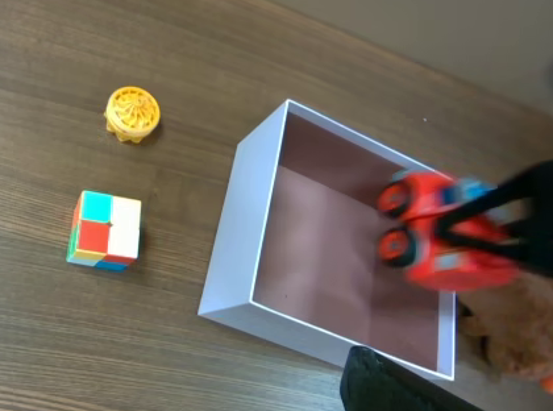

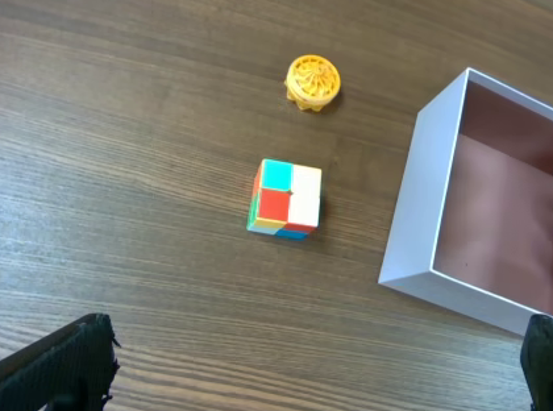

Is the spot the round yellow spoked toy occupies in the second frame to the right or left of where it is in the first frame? Right
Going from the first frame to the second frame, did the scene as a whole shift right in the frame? Yes
